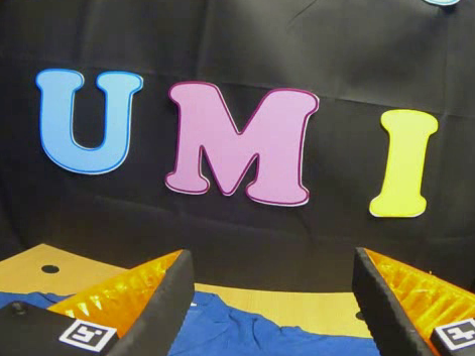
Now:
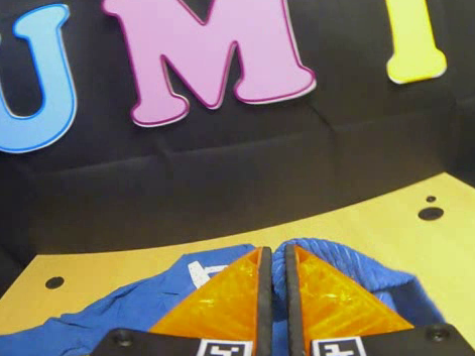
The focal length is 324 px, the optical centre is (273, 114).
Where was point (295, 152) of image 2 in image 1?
[276, 245]
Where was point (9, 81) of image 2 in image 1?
[81, 116]
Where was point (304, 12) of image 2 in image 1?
[316, 146]
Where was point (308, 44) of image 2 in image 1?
[311, 172]
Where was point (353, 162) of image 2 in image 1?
[320, 265]
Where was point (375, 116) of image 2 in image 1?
[349, 235]
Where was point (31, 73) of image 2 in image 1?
[100, 118]
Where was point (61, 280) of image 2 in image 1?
[56, 269]
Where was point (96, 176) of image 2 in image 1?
[117, 211]
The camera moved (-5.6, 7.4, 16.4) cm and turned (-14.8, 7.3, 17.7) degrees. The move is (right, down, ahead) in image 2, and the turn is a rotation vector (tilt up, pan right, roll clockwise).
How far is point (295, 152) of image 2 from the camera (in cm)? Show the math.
Match in image 1: (276, 245)
Lens distortion: too large to triangulate
Depth by eye ≈ 64.8 cm
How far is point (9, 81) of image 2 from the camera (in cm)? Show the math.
Match in image 1: (81, 116)
Lens distortion: too large to triangulate
Depth by eye ≈ 50.6 cm
